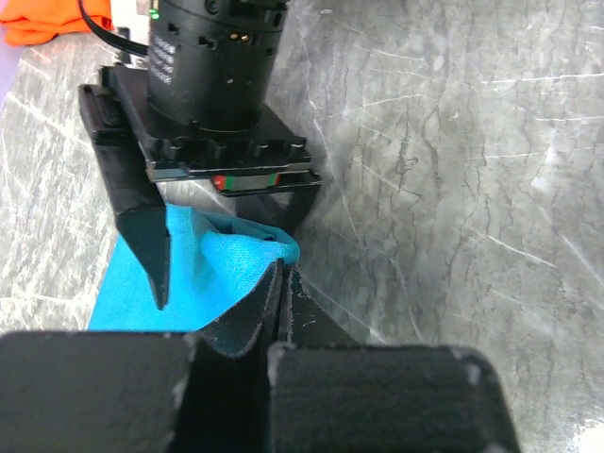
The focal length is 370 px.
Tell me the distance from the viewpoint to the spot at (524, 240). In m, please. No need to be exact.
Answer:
The camera is 0.18 m from the spot at (524, 240).
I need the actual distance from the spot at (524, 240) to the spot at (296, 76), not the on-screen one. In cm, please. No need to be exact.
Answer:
Estimated: 18 cm.
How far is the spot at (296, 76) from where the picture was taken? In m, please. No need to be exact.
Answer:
Close to 0.26 m.
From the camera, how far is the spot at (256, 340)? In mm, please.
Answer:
I'd say 75 mm.
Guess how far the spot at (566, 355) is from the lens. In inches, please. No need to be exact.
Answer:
Somewhere near 6 in.
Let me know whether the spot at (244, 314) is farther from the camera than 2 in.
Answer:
Yes
